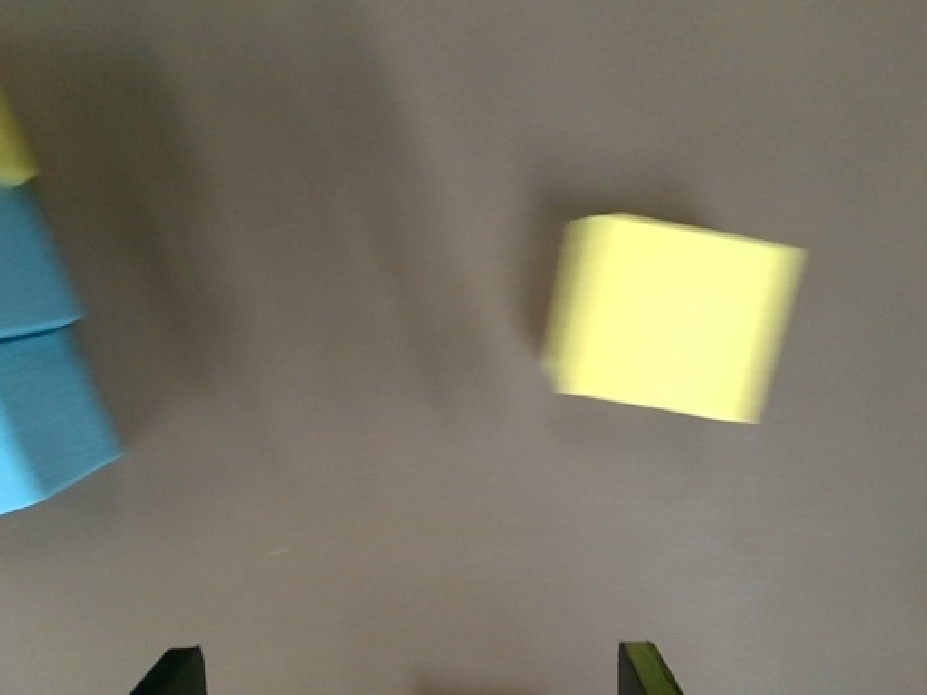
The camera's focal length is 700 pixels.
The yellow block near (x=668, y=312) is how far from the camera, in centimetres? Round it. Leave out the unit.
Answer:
23
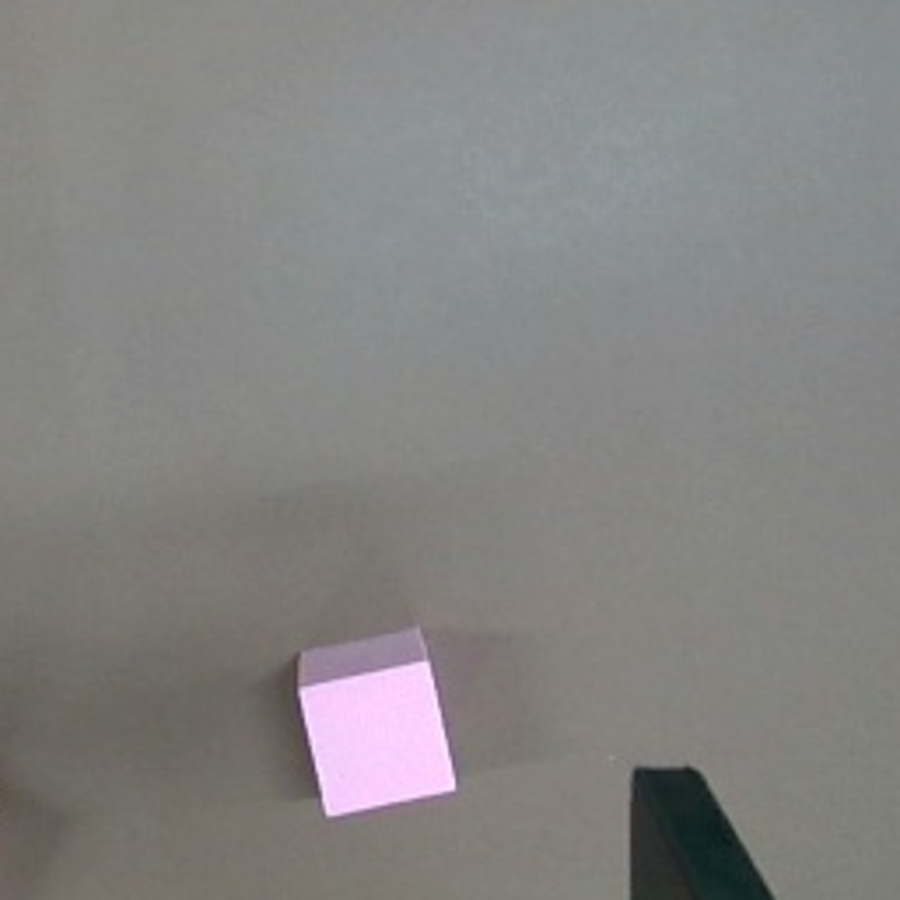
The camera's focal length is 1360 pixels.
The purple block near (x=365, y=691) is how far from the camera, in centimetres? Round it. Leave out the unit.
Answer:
61
